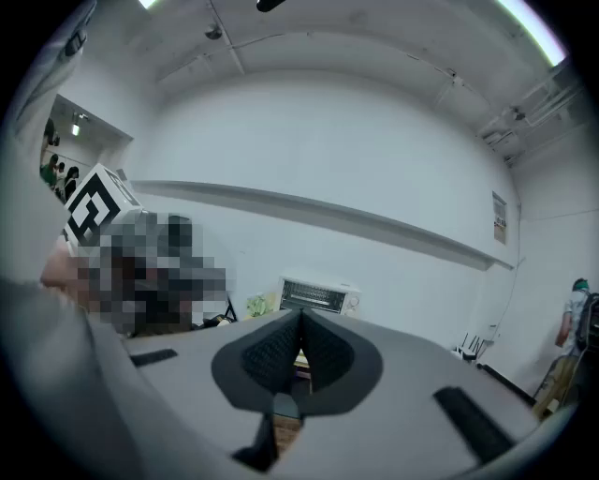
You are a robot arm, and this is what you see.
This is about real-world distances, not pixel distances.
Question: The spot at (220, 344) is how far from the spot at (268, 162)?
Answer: As the crow flies, the spot at (268, 162) to the spot at (220, 344) is 121.6cm.

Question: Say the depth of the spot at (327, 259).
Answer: The spot at (327, 259) is at a depth of 112.5cm.

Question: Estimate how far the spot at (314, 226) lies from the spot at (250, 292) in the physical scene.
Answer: Straight-line distance, the spot at (250, 292) to the spot at (314, 226): 79.6cm.

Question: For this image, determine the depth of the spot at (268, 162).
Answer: The scene depth at the spot at (268, 162) is 104.0cm.

